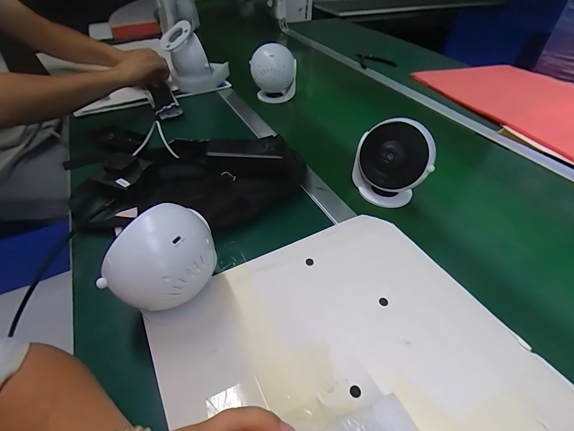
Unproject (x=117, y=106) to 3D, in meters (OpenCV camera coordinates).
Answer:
(-0.397, -0.255, 0.731)

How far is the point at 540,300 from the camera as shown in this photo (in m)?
1.08

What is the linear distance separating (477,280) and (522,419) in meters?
1.08

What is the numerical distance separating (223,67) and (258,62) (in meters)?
0.18

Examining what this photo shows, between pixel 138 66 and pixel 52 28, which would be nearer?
pixel 138 66

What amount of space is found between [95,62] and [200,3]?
5.124 ft

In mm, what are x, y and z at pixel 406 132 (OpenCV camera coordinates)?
(171, -118, 445)

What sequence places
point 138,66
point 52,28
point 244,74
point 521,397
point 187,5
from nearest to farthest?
point 521,397
point 138,66
point 52,28
point 244,74
point 187,5

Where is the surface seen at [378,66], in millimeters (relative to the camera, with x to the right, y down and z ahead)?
(306, -501, 1050)

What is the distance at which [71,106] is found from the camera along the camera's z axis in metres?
0.63

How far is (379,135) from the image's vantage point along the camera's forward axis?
0.46 m

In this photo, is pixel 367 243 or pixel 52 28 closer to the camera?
pixel 367 243

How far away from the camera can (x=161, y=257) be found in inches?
11.11

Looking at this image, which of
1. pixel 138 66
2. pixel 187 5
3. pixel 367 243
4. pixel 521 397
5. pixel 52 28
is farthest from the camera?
pixel 187 5

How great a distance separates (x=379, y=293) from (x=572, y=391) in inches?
7.52

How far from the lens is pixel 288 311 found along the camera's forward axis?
36.1cm

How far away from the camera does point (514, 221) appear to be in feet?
3.65

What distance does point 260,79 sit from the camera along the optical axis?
2.481 feet

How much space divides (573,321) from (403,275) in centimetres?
104.1

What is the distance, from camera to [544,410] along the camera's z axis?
0.943 feet

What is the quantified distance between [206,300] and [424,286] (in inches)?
10.32

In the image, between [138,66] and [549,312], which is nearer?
[138,66]

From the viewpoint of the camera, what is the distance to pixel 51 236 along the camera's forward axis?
1.413ft
